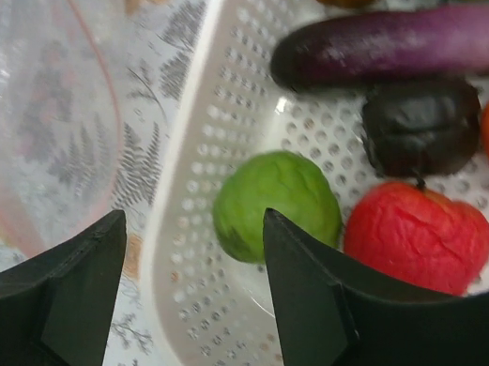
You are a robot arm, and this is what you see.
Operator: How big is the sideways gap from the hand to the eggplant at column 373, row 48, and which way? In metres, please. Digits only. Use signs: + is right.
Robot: 0.094
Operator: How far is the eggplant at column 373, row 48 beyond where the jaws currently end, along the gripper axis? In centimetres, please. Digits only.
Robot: 9.5
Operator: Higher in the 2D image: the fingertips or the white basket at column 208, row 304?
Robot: the fingertips
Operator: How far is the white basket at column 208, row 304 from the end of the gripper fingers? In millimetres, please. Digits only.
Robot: 117
